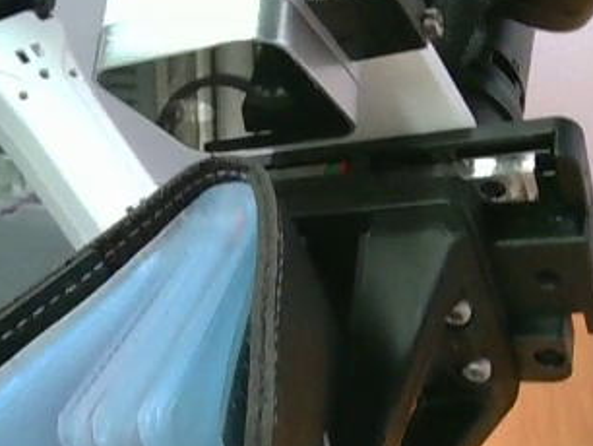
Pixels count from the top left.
In this image, pixel <80, 45> is behind pixel <531, 220> by roughly 20.2 in.
Checking pixel <564, 214> against pixel <374, 18>, the one with less depth is pixel <374, 18>.
The 3D distance between pixel <374, 18> and pixel <324, 258> comes to 2.4 in.
The distance from the camera to pixel <194, 231> is 4.8 in.
The distance from the camera to pixel <324, 258> comes out to 7.0 in.
